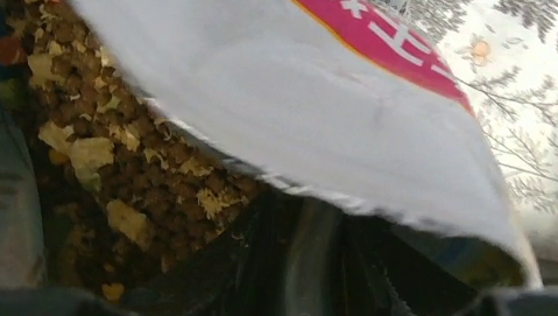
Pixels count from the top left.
Identify whichever of the surface at (146,71) and the surface at (80,46) lies farther from the camera. Tell me briefly.
Answer: I'd go with the surface at (80,46).
The surface at (529,96) and the surface at (33,111): which one is nearer to the camera? Tell me briefly.
Answer: It's the surface at (33,111).
Which is nearer to us in this shot, the surface at (51,39) or the surface at (258,205)? Tell me briefly.
Answer: the surface at (258,205)
